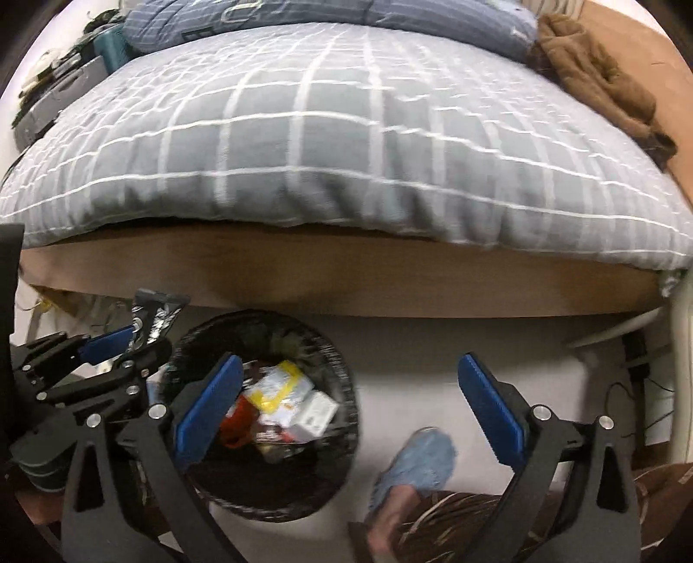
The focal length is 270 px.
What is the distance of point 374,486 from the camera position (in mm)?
437

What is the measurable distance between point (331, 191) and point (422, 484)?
52.8cm

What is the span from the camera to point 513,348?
592 millimetres

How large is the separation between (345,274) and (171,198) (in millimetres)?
173

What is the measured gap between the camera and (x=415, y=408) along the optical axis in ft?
1.716

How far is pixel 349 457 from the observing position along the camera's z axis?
0.260 metres

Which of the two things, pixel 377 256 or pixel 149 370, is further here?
pixel 377 256

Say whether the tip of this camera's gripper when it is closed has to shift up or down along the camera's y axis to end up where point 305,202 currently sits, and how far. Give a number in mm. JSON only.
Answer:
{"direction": "up", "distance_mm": 85}

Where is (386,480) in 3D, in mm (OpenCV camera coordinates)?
(67, 389, 419)

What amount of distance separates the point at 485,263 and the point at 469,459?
0.494m

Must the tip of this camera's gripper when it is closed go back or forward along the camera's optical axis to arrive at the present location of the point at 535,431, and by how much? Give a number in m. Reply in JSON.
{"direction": "back", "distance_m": 0.074}

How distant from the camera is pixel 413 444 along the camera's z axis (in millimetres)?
461

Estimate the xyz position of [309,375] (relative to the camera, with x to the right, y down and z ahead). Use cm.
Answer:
(-7.0, 15.3, 41.8)

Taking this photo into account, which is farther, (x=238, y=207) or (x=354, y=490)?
(x=354, y=490)

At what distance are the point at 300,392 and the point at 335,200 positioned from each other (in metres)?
0.366

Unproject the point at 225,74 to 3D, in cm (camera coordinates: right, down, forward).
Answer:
(-11.7, -19.1, 16.8)

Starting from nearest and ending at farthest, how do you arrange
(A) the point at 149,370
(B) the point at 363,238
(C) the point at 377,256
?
(A) the point at 149,370 < (B) the point at 363,238 < (C) the point at 377,256

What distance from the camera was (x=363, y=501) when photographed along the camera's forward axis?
1.386 feet

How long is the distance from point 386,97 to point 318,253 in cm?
14.2

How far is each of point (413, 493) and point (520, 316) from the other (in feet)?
1.224

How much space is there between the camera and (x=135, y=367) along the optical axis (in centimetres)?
11.2

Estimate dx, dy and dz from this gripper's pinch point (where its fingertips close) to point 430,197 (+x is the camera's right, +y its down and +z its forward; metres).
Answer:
(0.048, -0.090, 0.028)

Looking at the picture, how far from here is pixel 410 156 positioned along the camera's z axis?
14.9 cm

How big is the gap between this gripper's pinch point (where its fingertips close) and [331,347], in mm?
208

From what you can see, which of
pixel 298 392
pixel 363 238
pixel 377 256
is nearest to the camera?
pixel 363 238

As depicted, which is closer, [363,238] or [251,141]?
[251,141]

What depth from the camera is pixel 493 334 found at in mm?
609
